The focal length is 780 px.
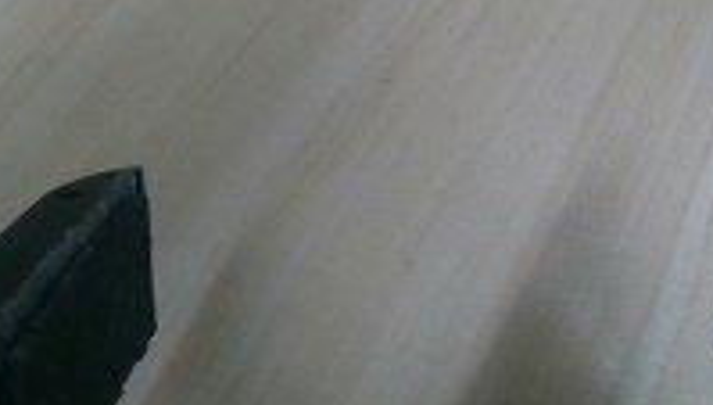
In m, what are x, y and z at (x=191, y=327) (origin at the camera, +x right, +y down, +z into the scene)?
(-0.025, 0.019, 0.120)

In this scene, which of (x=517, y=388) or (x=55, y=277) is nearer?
(x=55, y=277)

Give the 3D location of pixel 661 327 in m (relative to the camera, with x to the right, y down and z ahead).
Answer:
(0.049, 0.020, 0.126)

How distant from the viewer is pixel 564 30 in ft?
0.470

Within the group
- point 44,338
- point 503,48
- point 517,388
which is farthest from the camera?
point 503,48

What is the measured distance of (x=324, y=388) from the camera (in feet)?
0.389

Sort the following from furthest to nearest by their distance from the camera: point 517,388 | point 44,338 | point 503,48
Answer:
point 503,48, point 517,388, point 44,338

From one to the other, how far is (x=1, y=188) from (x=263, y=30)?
0.050 metres

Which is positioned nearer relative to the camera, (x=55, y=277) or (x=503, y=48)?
(x=55, y=277)

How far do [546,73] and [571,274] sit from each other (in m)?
0.037

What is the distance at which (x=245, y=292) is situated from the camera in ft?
0.401

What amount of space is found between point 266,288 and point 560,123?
59mm

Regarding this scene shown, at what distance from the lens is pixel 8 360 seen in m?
0.064

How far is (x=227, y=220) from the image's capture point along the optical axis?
0.413 feet

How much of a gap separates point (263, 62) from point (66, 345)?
0.073 meters

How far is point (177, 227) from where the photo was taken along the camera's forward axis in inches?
4.91

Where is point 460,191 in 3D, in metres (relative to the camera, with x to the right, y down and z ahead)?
(0.018, -0.002, 0.131)

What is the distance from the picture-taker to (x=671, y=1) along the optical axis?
0.485 ft

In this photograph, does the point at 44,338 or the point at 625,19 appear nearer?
the point at 44,338

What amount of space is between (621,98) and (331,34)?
54 millimetres

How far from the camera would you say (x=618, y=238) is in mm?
130

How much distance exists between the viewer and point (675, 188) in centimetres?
13.4

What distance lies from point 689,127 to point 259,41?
0.079m
